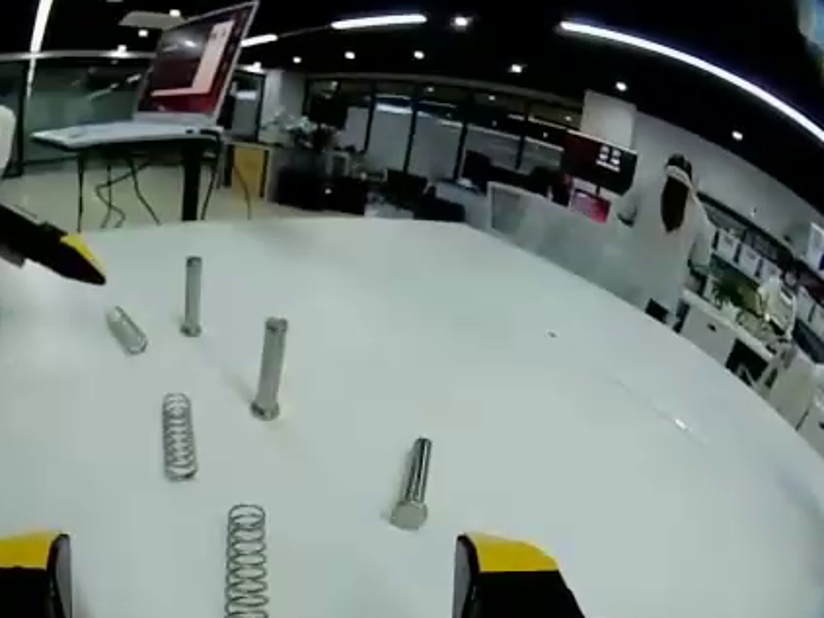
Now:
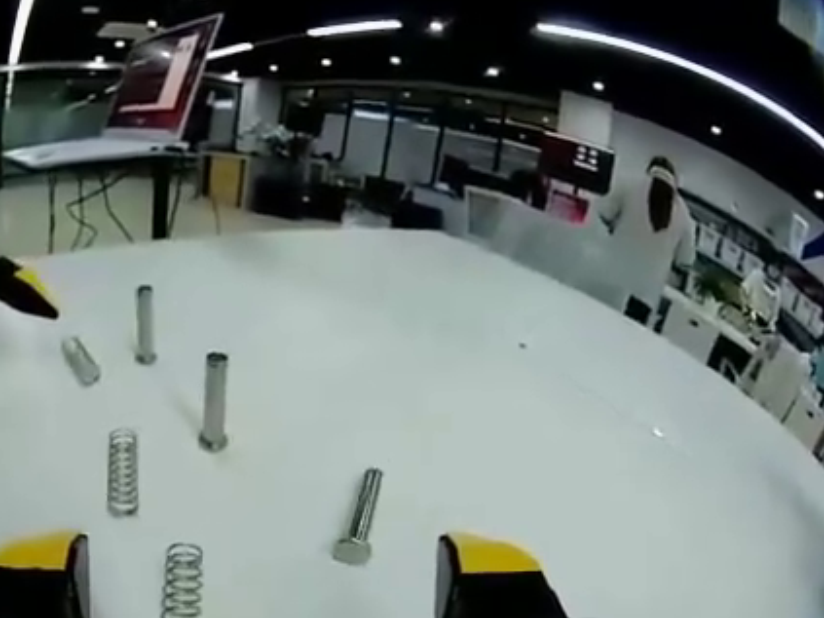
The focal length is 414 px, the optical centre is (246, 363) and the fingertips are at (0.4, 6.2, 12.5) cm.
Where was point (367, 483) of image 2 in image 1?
[418, 451]
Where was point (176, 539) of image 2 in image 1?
[237, 500]
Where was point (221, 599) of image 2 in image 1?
[286, 563]
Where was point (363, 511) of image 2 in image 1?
[416, 477]
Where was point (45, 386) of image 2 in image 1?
[90, 355]
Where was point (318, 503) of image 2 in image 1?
[369, 472]
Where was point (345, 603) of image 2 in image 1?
[399, 571]
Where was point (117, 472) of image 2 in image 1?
[172, 437]
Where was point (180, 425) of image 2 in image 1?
[230, 394]
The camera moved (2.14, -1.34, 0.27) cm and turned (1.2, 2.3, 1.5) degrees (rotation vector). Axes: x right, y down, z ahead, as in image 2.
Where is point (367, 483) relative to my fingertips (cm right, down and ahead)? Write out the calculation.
Match in image 1: (418, 451)
Lens distortion: too large to triangulate
Depth by eye ≈ 21.1 cm
Right of the camera ≈ 6.5 cm
Down from the camera ≈ 6.5 cm
From the fingertips = (right, down, depth) - fingertips = (6.5, 6.5, 21.1) - (0.4, 6.2, 12.5) = (6.1, 0.3, 8.6) cm
Between the fingers? no
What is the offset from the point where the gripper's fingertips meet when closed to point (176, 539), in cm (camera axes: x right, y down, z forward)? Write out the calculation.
Match in image 1: (237, 500)
Lens distortion: too large to triangulate
Depth by eye ≈ 17.8 cm
Right of the camera ≈ -3.3 cm
Down from the camera ≈ 8.2 cm
From the fingertips = (right, down, depth) - fingertips = (-3.3, 8.2, 17.8) - (0.4, 6.2, 12.5) = (-3.7, 2.0, 5.3) cm
Between the fingers? no
